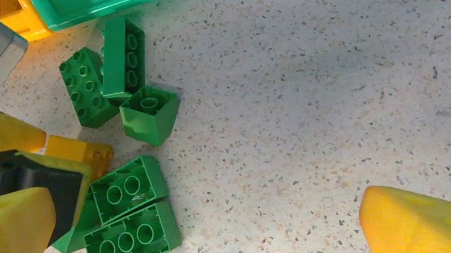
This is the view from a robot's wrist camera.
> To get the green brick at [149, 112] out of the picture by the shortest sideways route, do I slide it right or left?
left
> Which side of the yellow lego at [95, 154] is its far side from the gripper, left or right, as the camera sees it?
left
